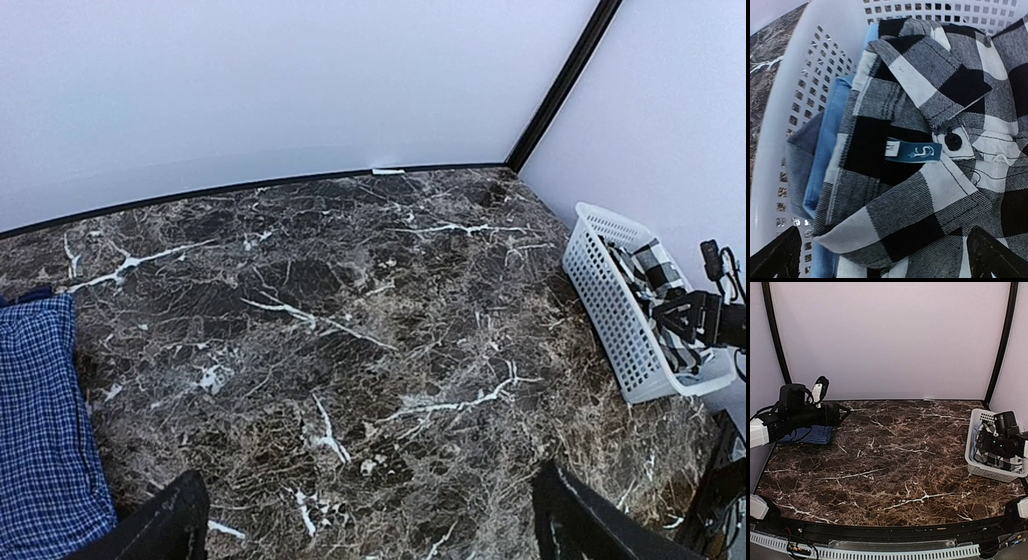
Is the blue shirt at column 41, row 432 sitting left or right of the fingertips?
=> Left
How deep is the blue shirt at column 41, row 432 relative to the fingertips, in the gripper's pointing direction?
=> Approx. 8.0 centimeters
